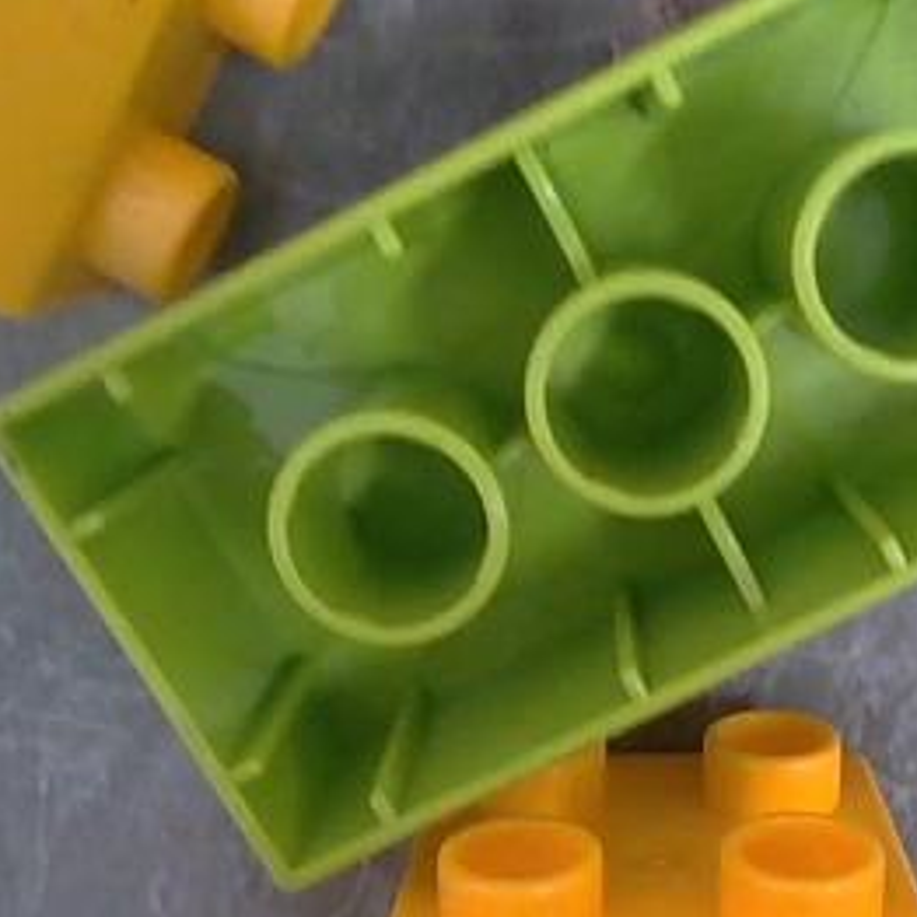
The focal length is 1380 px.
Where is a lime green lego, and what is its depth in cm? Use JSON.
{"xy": [862, 274], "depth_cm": 8.7}
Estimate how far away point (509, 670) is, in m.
0.09
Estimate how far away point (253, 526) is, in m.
0.09
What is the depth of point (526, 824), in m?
0.08
